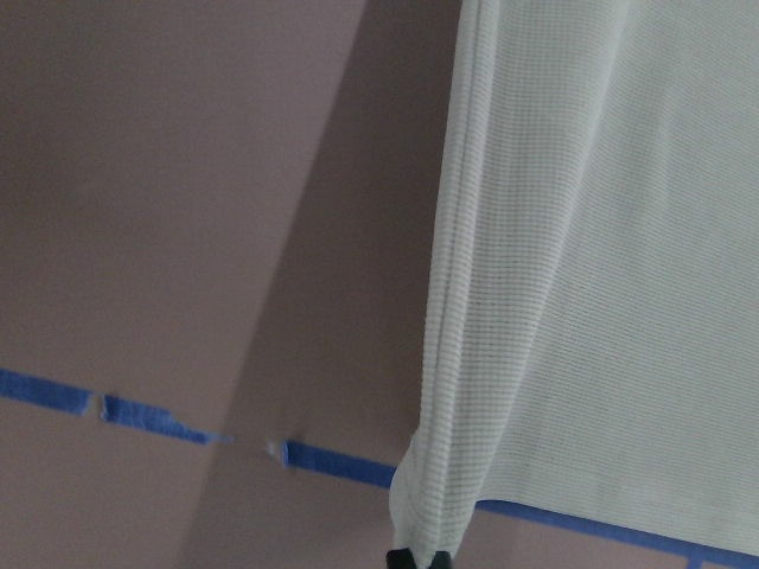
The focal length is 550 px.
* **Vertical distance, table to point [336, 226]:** 0.000 meters
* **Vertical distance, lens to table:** 0.222 meters
